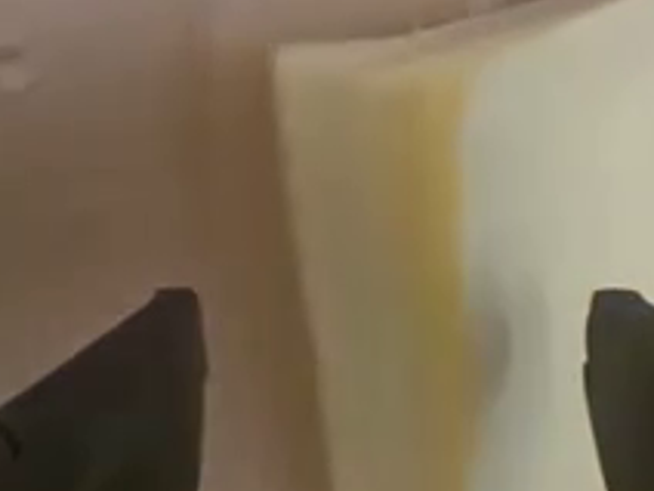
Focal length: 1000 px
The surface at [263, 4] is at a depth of 0.124 m.
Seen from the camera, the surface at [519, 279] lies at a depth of 0.122 m.
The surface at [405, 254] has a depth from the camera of 0.116 m.
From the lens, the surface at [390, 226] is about 0.116 m away.
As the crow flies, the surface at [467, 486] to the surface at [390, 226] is 0.032 m.
